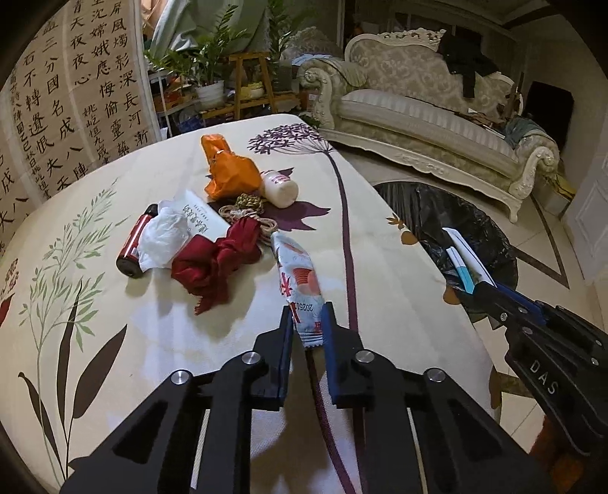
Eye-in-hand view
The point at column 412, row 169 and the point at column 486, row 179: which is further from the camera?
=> point at column 412, row 169
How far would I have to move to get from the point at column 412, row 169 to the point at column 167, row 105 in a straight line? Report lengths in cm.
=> 162.0
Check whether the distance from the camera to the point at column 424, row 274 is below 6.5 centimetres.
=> No.
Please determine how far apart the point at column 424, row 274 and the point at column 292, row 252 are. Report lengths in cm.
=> 9.3
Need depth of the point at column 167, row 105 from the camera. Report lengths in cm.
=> 89.8
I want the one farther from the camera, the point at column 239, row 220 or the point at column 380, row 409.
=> point at column 239, row 220
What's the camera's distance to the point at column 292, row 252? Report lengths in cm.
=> 14.6
